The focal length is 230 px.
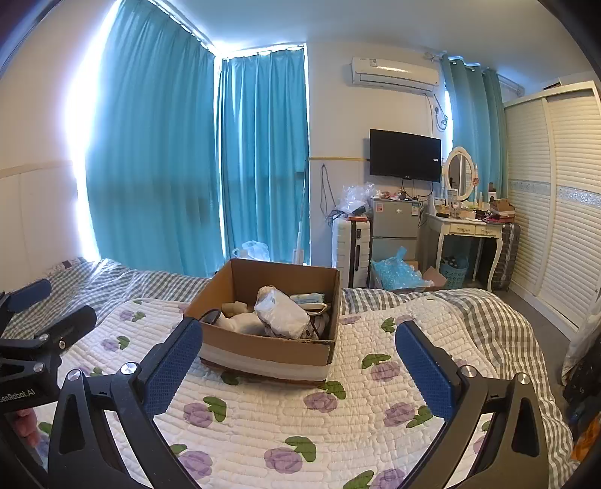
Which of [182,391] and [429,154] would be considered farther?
[429,154]

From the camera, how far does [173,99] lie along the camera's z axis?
4.189ft

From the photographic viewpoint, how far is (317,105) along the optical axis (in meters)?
1.85

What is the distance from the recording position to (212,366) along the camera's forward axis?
33.7 centimetres

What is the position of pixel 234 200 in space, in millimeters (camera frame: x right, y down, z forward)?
(-654, -525, 2233)

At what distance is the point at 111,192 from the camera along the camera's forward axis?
36.20 inches

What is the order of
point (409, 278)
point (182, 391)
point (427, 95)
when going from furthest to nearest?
point (427, 95) → point (409, 278) → point (182, 391)

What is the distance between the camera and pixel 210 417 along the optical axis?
247 mm

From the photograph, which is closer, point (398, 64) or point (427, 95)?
point (398, 64)

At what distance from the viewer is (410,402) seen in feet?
0.83

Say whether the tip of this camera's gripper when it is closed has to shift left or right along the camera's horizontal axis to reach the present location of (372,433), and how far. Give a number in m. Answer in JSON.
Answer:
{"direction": "right", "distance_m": 0.095}

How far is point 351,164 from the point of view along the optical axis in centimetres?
197.2

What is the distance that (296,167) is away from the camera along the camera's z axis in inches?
84.30

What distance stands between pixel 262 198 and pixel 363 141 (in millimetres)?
1112

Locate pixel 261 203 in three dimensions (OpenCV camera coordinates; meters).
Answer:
(-0.367, -0.485, 2.234)

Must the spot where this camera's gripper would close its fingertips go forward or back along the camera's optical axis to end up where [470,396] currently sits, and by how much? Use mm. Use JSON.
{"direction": "back", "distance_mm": 81}

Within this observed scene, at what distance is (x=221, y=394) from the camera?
0.946ft

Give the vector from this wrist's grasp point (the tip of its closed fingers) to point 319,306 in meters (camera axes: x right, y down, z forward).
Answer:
(0.030, 0.048, 0.234)

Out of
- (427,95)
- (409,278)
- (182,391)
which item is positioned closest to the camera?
(182,391)

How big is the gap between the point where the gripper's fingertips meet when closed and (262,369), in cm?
22.3

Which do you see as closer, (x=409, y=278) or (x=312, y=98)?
(x=409, y=278)

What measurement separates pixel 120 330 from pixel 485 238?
2.68 meters

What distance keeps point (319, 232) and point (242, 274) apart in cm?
178.6

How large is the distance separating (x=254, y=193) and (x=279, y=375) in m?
2.10

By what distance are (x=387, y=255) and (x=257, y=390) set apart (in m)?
1.69

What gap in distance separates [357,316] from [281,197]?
1.90 metres

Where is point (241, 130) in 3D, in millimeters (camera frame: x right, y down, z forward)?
(-573, -1220, 2034)
